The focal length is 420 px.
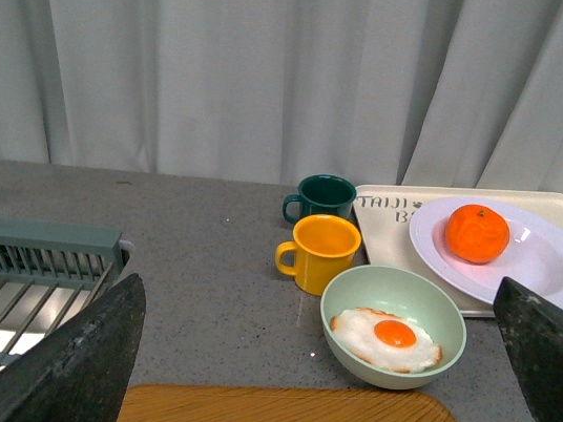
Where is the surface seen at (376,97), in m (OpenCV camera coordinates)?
(0.137, -0.164, 0.604)

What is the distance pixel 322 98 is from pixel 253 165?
15.5 centimetres

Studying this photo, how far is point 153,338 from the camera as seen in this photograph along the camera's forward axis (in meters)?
0.422

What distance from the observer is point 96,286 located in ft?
1.748

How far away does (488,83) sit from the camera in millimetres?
594

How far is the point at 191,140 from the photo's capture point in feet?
2.203

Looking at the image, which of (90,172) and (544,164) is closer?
(544,164)

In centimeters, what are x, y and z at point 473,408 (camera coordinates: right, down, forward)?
(17.2, 17.8, 37.4)

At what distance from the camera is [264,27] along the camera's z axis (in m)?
0.562

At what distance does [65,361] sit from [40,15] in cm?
68.3

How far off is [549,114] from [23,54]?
77.6 centimetres

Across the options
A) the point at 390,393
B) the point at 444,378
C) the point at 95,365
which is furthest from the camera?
the point at 444,378

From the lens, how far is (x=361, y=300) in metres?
0.448

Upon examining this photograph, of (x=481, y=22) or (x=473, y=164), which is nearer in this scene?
(x=481, y=22)

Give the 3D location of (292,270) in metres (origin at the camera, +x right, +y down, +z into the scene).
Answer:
(0.013, 0.069, 0.489)

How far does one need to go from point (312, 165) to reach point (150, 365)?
0.404 metres

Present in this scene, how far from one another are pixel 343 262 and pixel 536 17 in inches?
16.41

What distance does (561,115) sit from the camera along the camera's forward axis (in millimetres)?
597

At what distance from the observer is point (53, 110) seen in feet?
2.226

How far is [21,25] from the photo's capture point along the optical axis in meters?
0.598

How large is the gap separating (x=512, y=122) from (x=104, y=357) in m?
0.666

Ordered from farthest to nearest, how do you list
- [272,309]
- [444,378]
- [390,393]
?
[272,309]
[444,378]
[390,393]

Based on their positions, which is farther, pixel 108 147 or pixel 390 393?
pixel 108 147
